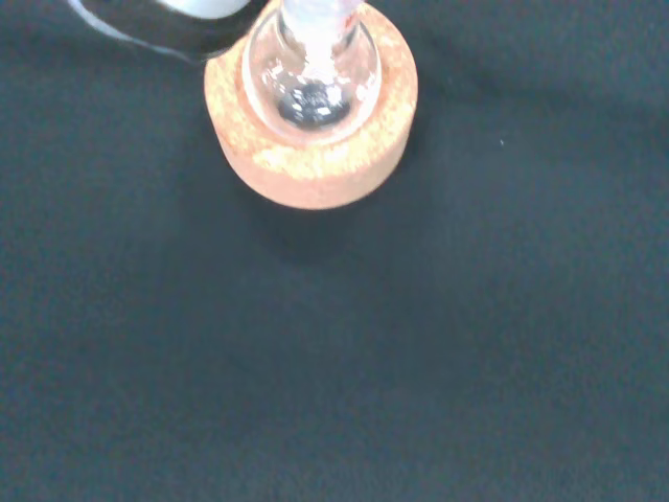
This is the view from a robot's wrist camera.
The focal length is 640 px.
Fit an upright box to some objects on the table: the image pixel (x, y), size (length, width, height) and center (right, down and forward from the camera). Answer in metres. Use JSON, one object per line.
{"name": "round cork ring", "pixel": [342, 173], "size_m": [0.077, 0.062, 0.031], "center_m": [-0.006, -0.049, 0.245]}

